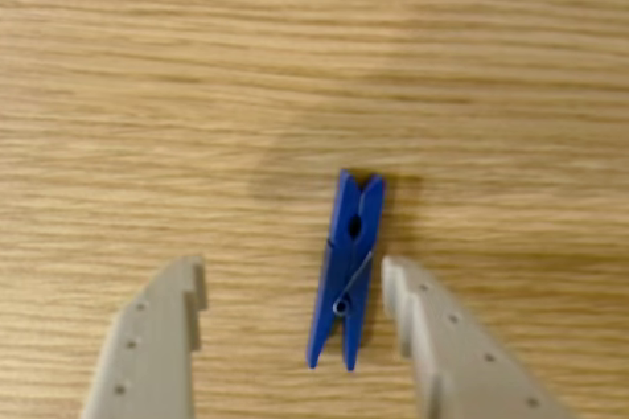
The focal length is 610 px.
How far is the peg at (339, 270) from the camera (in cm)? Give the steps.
Physical span: about 1.1 cm
Opposite edges: (321, 267), (371, 276)
Span in the image = sqrt((371 - 321)^2 + (276 - 267)^2) = 51 px
Distance = focal length * physical span / span in the image = 610 * 1.1 / 51 = 13.2 cm
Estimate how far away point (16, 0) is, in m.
0.122
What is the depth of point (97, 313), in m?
0.136
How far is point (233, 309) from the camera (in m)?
0.136
